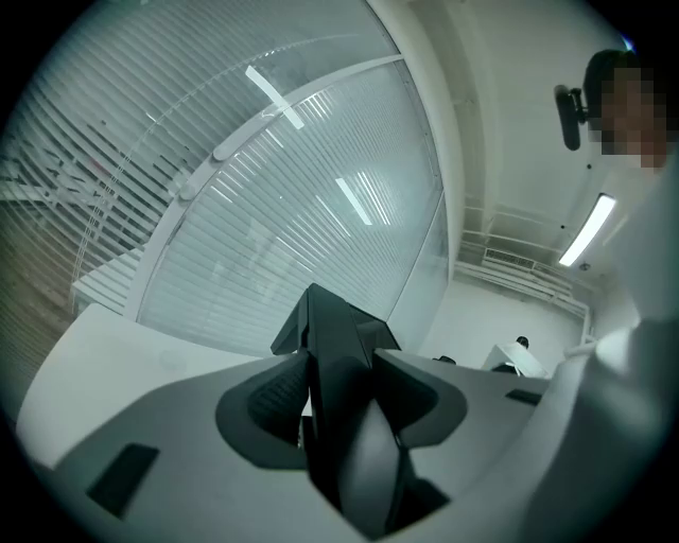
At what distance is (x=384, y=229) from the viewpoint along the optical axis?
0.674 metres

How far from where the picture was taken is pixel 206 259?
278mm

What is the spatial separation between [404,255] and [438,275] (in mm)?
1104

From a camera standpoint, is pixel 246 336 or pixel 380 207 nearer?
pixel 246 336

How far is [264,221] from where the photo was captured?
13.52 inches

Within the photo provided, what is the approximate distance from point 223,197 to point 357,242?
17.04 inches

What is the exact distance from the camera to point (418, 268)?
1.062 metres

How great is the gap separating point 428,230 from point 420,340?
5.656ft

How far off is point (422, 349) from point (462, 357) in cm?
66.2

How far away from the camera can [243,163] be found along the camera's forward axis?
0.882 feet

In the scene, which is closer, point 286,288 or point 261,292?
point 261,292

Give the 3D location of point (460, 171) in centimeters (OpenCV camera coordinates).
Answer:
(146.5, -122.4, 147.5)

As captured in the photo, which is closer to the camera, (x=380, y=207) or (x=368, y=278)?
(x=380, y=207)

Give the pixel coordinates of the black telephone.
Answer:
[337, 345]

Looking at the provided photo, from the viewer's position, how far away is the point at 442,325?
2.303 meters

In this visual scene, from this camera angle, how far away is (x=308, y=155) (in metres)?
0.359

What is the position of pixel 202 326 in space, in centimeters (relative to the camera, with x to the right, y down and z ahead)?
(-32.0, 12.6, 29.5)

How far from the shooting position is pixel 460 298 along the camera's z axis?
93.18 inches
